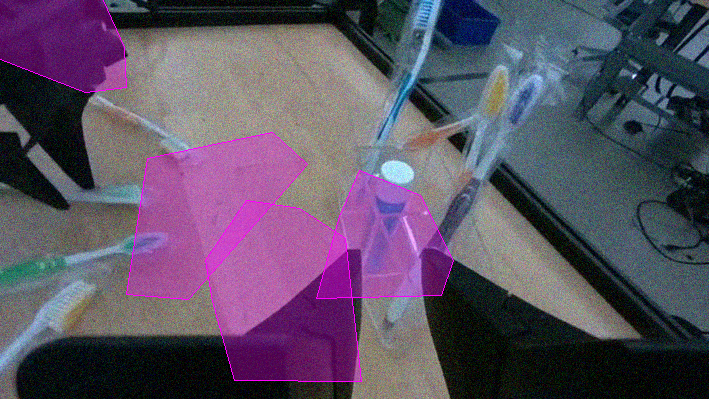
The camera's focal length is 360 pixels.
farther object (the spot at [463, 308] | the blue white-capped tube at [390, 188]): The blue white-capped tube at [390, 188].
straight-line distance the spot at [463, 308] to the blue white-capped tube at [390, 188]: 6.4 in.
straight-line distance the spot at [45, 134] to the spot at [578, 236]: 17.8 in.
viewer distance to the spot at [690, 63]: 74.3 in.
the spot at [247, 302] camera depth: 10.0 in.
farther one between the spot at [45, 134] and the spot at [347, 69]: The spot at [347, 69].
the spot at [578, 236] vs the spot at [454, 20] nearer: The spot at [578, 236].
